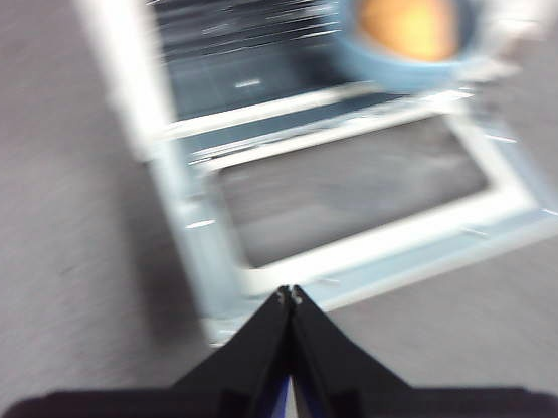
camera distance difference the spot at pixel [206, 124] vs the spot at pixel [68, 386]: 51 millimetres
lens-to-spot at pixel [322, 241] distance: 372 millimetres
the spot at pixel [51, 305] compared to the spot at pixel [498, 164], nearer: the spot at pixel [51, 305]
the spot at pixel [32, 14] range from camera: 466 millimetres
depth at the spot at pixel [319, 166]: 410 millimetres
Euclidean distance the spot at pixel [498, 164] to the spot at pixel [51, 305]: 395 millimetres
